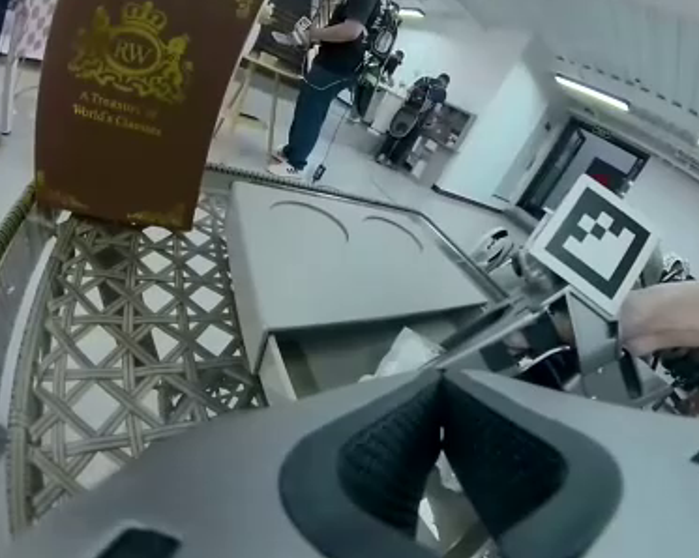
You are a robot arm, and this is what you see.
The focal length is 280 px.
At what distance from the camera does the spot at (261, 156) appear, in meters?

about 2.187 meters

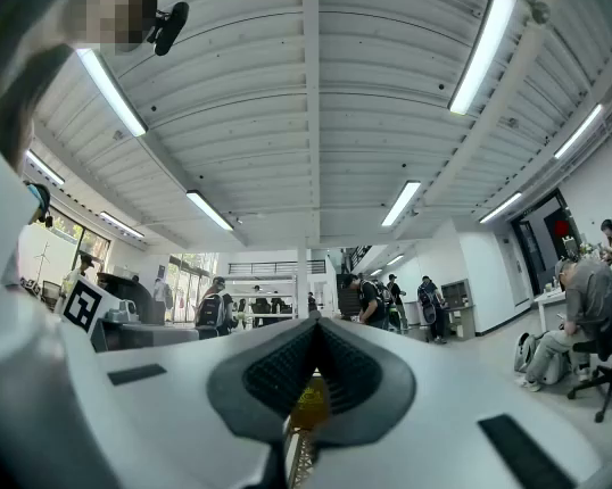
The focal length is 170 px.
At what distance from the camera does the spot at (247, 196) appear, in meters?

about 2.741 meters

